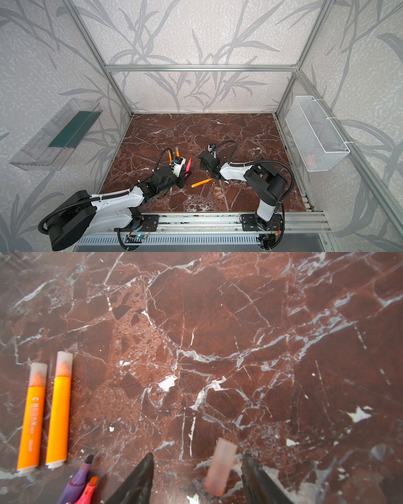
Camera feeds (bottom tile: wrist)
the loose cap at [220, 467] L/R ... right
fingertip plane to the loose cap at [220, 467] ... 1.2 centimetres
